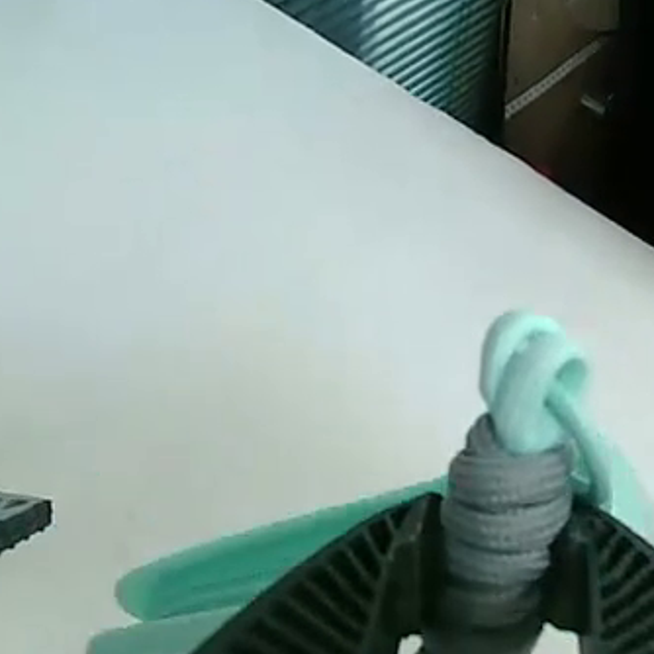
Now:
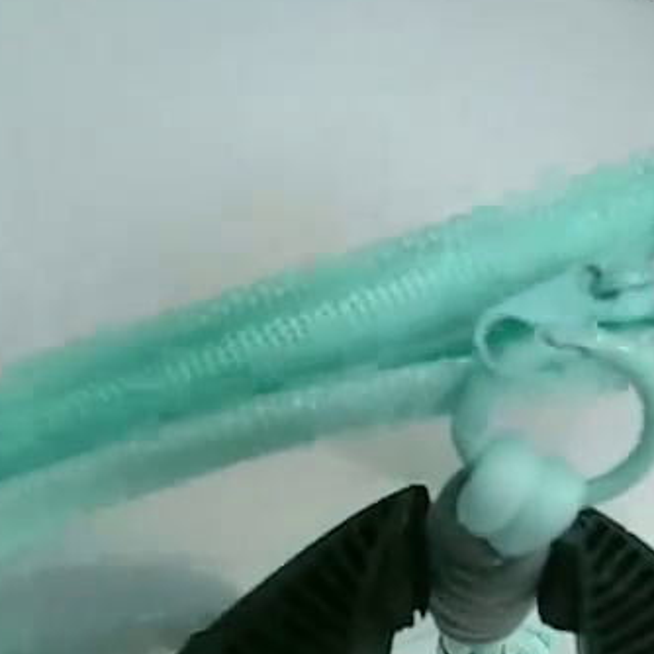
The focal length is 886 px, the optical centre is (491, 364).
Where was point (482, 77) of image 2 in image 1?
[372, 230]
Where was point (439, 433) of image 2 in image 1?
hidden
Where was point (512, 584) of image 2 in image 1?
moved
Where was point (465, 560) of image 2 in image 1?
moved
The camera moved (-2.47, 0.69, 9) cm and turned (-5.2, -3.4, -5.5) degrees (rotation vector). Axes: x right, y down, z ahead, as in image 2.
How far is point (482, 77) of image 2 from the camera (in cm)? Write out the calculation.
In image 1: (372, 230)
Lens distortion: small
Without the rotation = (372, 230) rotated by (5.2, 3.4, 5.5) degrees = (441, 139)
Shift in y = 139 - 77 = 62 px
Pixels from centre = 139 - 364 = -225 px
Depth = (focal length × move down - pixels from centre × move ahead) / shift = (886 × 0.69 - (-225) × 9) / 62 = (611.34 - (-2025)) / 62 = 2636.34 / 62 = 42.5 cm
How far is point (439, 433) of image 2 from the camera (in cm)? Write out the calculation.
In image 1: hidden, so can't triangulate
Estimated depth ≈ 33.6 cm
